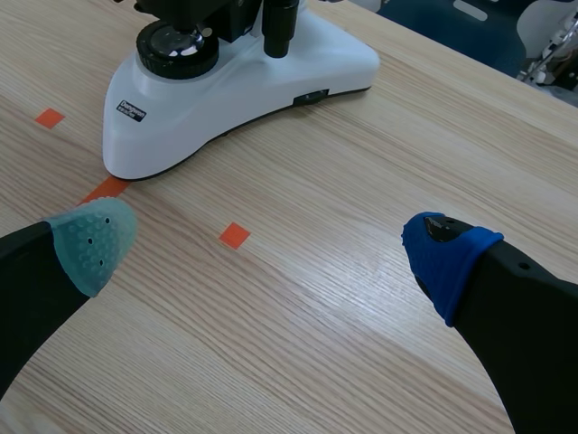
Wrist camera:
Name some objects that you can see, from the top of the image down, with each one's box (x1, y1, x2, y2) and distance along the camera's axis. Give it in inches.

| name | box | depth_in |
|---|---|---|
| dark blue chair | [378, 0, 535, 77] | 41.0 |
| white microscope | [103, 0, 379, 180] | 11.1 |
| orange tape piece | [35, 108, 65, 129] | 13.1 |
| orange tape piece | [80, 175, 131, 203] | 12.1 |
| orange tape piece | [219, 222, 251, 250] | 11.9 |

